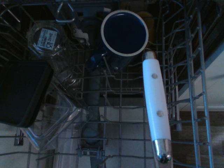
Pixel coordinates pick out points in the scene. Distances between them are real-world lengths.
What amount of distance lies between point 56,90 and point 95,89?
3.84 inches

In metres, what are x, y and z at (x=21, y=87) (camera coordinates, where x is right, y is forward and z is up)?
(-0.140, 0.329, -0.008)

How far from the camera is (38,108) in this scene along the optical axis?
0.323m

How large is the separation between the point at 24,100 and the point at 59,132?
0.273 ft

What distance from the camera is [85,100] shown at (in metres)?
0.449

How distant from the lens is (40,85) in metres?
0.320

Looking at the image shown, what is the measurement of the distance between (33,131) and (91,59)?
0.155 m

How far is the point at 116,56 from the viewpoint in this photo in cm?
34.8

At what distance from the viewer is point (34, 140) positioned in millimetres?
355

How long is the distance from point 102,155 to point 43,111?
0.140m

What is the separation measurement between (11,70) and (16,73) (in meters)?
0.011

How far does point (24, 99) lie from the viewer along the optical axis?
1.051 feet

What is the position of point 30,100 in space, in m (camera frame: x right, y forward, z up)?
(-0.120, 0.316, -0.026)

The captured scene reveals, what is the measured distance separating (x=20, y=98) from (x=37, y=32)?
110mm

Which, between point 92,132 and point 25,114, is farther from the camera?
point 92,132

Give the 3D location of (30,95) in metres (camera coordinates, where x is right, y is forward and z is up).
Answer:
(-0.122, 0.319, -0.020)

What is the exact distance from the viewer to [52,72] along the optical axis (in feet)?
1.095

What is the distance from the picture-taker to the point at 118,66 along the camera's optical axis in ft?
1.272

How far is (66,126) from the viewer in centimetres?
37.0
